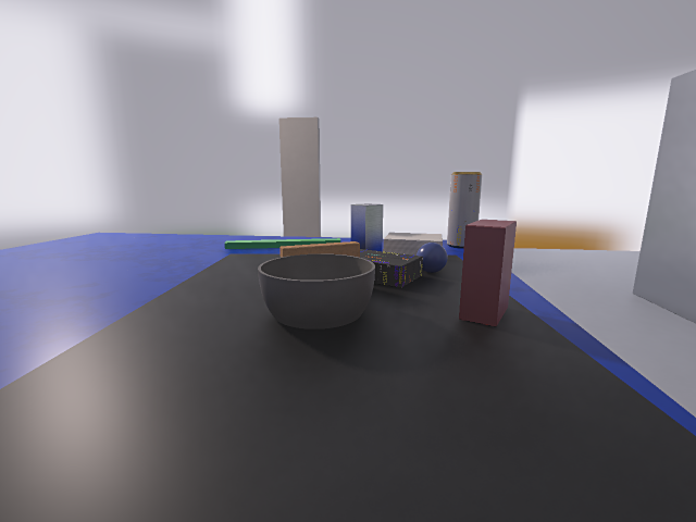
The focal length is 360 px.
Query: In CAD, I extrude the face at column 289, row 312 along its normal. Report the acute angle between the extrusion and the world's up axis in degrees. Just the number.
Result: 71
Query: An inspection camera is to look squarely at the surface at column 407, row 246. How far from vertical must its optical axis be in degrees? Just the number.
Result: 89
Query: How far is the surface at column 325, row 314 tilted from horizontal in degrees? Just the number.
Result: 70
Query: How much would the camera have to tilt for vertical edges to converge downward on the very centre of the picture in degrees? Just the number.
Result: 77
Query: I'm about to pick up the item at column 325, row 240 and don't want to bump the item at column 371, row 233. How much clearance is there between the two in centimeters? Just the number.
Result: 5.8
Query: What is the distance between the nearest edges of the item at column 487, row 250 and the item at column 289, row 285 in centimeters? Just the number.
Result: 7.4
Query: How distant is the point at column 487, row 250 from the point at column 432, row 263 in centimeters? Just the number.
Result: 16.5
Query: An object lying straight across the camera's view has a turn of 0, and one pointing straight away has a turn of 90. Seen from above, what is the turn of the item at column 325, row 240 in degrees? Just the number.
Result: 8
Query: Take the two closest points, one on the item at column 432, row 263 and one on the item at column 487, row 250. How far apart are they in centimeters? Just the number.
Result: 10.2
